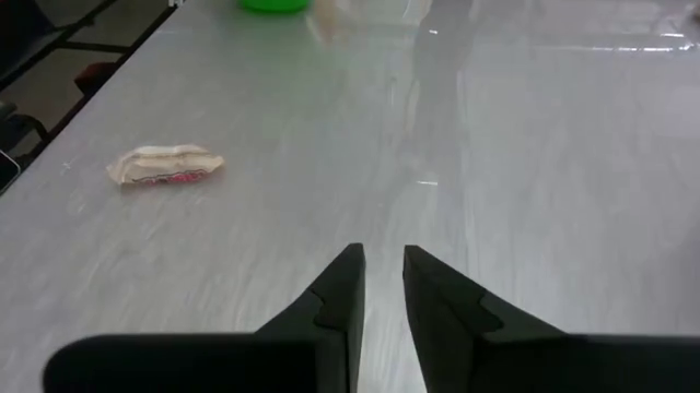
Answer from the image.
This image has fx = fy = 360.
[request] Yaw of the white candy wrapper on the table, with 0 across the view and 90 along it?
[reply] Around 8°
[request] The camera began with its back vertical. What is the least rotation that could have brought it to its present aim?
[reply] Around 52°
